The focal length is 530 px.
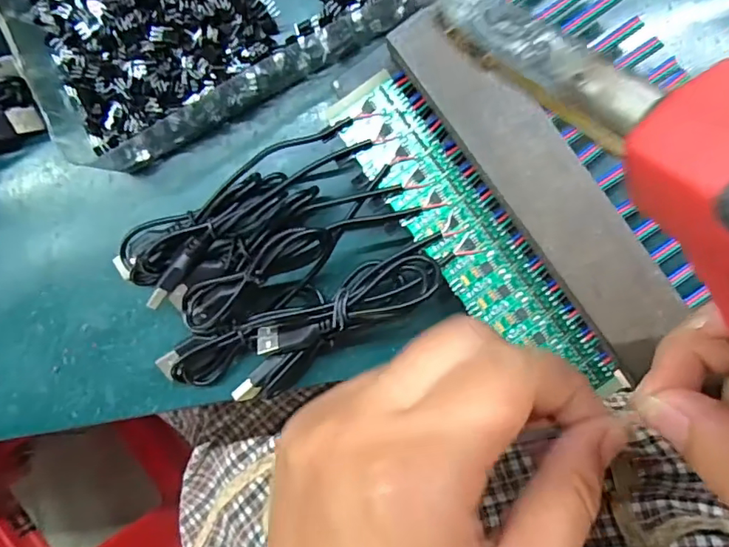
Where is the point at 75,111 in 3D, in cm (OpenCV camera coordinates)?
(-13.2, -7.4, 25.6)

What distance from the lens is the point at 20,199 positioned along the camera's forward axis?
0.28 meters

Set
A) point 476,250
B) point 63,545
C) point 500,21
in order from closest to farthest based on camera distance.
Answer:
point 500,21, point 476,250, point 63,545

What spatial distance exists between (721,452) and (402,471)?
0.273ft

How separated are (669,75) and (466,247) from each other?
0.11 m

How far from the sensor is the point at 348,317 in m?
0.22

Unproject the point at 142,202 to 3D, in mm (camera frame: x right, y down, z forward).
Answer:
(-106, -34, 266)

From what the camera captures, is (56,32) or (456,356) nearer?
(456,356)

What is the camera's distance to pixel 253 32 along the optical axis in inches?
9.77

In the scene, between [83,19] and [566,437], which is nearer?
[566,437]

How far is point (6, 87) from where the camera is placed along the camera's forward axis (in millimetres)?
256

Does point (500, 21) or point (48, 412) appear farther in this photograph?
point (48, 412)

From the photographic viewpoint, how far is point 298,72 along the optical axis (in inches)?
9.67

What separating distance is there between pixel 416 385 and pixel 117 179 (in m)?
0.20

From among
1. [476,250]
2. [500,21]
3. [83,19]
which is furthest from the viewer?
[83,19]

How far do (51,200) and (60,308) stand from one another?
0.05 metres

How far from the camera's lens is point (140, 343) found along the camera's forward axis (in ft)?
0.87

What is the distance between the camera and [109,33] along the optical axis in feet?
0.83

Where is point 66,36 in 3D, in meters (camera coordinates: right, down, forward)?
(-0.136, -0.109, 0.256)

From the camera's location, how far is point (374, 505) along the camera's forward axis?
11.7 centimetres

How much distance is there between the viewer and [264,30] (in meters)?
0.25

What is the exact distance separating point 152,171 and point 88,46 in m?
0.06

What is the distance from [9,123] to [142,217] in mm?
75
